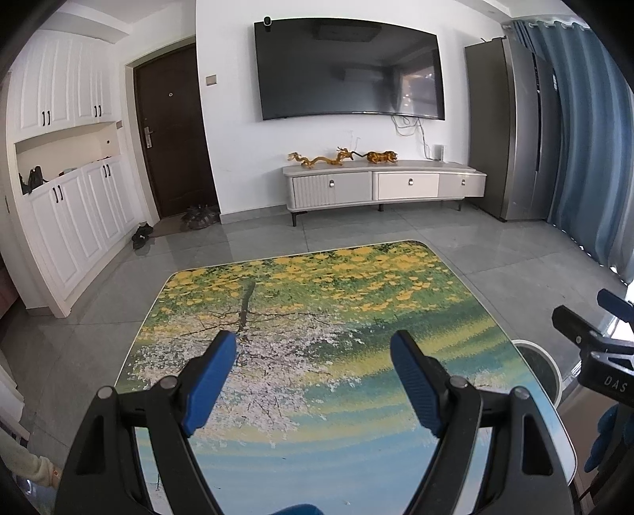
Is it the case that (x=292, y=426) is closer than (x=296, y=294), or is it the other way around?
(x=292, y=426)

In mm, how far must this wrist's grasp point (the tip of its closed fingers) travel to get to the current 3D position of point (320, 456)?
164

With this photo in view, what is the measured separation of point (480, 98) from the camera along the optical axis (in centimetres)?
144.4

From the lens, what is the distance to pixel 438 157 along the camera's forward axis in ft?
6.326

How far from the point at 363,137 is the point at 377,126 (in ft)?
0.533

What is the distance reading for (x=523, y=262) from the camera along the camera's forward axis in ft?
3.868

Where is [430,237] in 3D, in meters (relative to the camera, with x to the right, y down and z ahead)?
(0.797, -0.199, 1.523)

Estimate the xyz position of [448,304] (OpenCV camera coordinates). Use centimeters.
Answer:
(21.9, 6.0, 34.9)

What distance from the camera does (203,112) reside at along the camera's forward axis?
150.5 centimetres

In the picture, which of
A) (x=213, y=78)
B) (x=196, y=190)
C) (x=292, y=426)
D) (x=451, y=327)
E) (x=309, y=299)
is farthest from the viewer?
(x=196, y=190)

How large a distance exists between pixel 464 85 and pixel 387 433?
2.721 m

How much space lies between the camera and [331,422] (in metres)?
0.221

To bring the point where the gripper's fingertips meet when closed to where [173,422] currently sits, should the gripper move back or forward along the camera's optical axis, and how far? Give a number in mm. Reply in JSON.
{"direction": "back", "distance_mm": 79}

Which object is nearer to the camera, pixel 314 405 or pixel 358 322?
pixel 314 405

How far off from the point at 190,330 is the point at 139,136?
2.775 meters

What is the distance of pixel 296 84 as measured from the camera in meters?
1.444

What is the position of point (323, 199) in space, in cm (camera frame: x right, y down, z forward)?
(6.8, -49.1, 172.3)

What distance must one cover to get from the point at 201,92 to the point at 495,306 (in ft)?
7.918

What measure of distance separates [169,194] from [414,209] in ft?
8.423

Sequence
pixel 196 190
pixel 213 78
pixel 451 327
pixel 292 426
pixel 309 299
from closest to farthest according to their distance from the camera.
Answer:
pixel 292 426, pixel 451 327, pixel 309 299, pixel 213 78, pixel 196 190

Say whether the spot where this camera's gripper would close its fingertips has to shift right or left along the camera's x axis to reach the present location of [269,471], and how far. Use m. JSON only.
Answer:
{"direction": "left", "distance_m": 0.044}

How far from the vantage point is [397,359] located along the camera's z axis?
0.328 feet

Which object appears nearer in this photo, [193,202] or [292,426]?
[292,426]

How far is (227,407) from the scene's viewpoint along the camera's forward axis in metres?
0.240

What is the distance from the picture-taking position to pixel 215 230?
1.927 metres

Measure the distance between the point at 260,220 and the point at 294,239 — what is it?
51.7cm

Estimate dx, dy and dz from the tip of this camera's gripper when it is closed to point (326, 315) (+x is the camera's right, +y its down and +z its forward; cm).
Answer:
(2.0, 3.8, 23.3)
